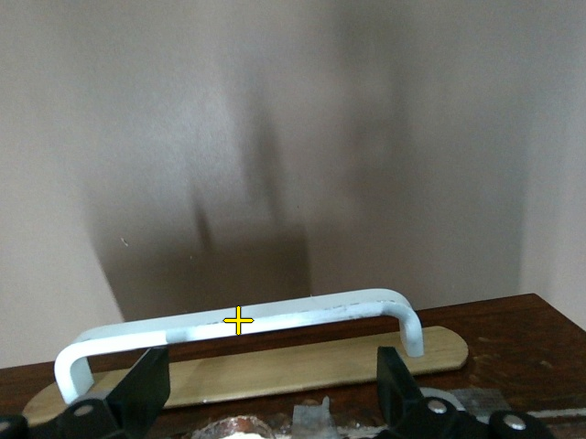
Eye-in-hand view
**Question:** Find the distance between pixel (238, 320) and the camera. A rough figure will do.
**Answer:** 16 cm

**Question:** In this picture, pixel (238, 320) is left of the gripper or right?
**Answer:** left

